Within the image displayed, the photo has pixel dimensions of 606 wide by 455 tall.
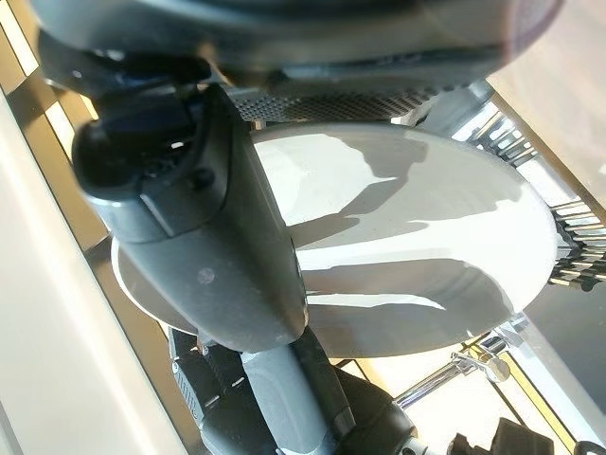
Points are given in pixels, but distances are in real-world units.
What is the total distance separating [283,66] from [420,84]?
0.029 meters

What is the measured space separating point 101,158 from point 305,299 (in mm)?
65

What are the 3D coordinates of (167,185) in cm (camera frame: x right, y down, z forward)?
(-2.4, -0.9, 5.0)

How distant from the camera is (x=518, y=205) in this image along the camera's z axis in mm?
118

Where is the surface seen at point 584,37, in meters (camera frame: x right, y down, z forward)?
(0.121, -0.086, 0.119)

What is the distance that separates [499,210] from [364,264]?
8.0cm

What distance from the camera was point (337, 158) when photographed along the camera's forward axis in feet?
0.366

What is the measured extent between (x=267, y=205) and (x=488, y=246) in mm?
134

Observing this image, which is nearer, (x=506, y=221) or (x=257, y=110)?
(x=257, y=110)

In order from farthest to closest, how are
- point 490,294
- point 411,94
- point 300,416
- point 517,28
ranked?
point 490,294, point 300,416, point 411,94, point 517,28

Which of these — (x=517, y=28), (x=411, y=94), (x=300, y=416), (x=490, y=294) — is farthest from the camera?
(x=490, y=294)

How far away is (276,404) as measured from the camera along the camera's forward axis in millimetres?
125

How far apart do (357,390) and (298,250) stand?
81 mm

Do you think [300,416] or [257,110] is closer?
[257,110]

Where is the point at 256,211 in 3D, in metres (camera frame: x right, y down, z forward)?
(-0.010, -0.006, 0.062)

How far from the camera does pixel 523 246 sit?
0.444ft

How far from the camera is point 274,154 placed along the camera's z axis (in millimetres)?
104

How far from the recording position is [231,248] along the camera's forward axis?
60 millimetres

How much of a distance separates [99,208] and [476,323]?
0.205 metres

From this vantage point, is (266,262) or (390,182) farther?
(390,182)

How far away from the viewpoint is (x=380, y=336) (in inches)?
8.18

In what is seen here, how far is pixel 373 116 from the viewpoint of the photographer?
3.26 inches

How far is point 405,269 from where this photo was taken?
0.179 m
